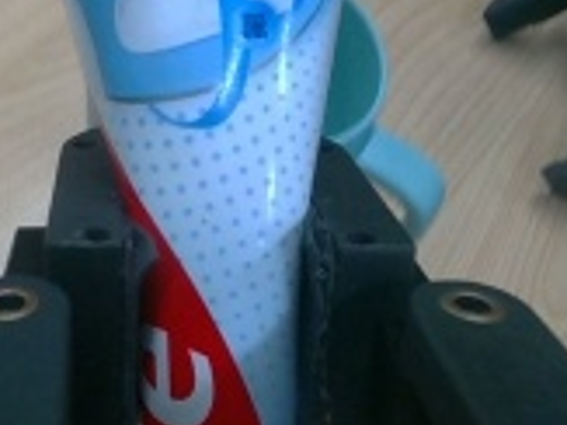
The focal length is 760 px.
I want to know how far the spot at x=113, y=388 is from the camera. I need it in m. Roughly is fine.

0.08 m

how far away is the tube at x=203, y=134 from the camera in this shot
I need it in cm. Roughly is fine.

8 cm

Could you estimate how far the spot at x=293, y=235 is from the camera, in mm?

86 mm

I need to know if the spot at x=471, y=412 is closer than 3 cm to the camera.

no

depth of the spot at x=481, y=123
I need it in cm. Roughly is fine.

37 cm

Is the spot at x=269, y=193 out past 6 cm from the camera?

yes

